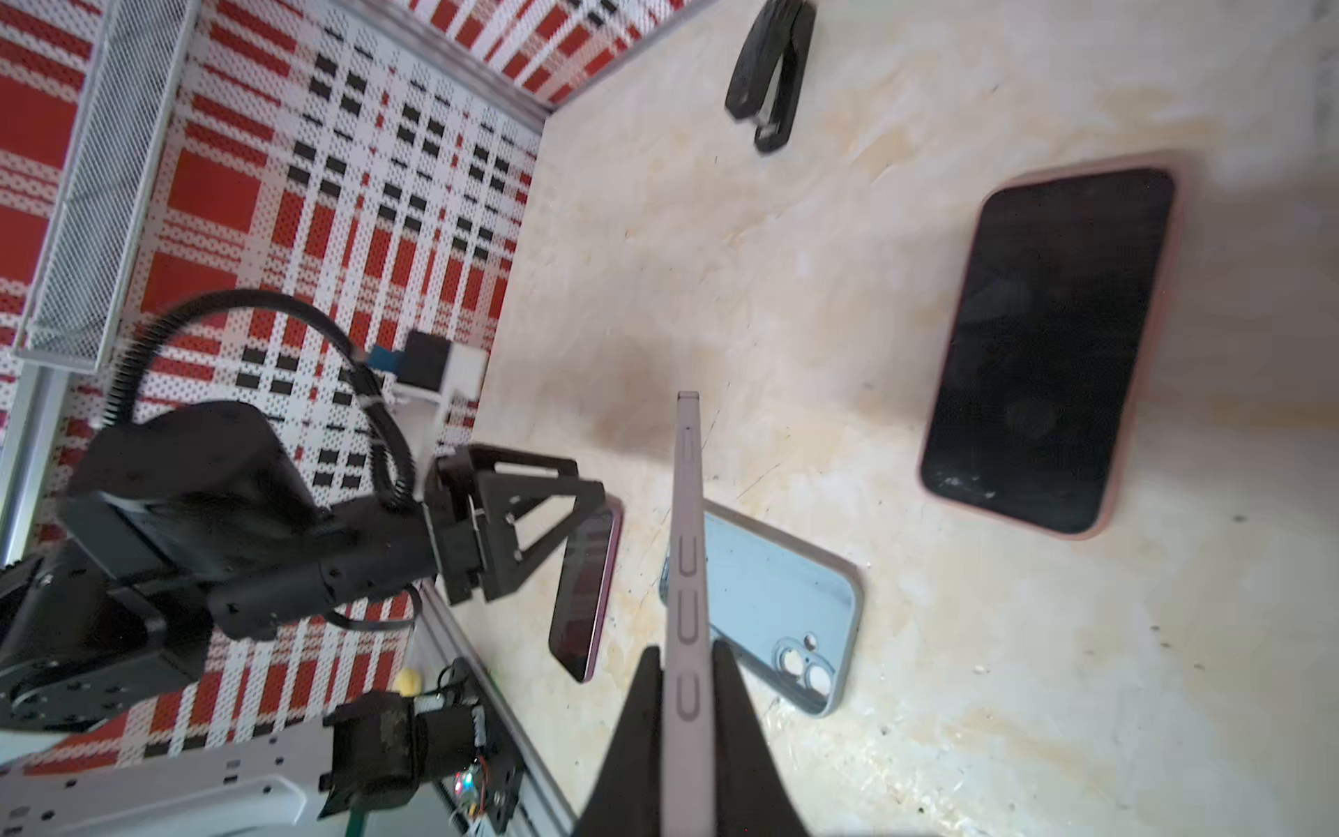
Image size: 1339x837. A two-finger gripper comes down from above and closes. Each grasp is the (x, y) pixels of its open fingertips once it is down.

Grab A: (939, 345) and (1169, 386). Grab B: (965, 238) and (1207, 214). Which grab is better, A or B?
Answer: A

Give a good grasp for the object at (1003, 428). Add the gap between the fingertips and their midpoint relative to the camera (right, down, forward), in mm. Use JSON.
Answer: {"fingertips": [[936, 344], [1183, 361]], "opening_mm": 90, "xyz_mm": [165, -24, 213]}

